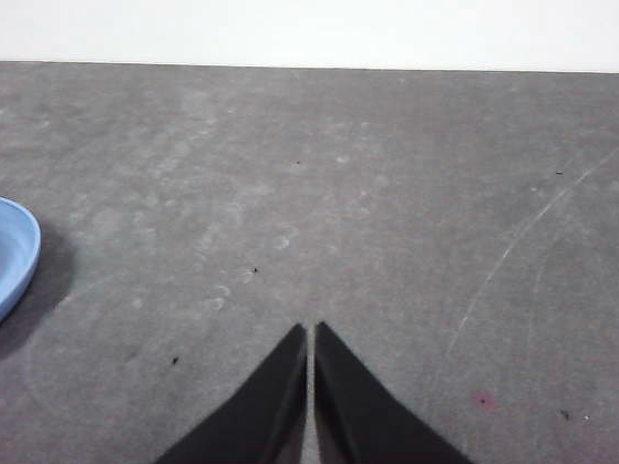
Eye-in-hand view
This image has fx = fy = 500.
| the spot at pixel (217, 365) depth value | 267 millimetres |
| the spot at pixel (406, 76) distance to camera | 658 millimetres |
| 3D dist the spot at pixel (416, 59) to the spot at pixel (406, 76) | 35 millimetres |
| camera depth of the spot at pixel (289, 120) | 547 millimetres |
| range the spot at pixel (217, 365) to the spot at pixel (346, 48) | 529 millimetres |
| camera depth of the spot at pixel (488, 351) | 273 millimetres |
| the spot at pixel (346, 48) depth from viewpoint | 675 millimetres |
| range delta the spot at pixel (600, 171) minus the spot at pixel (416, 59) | -234 millimetres |
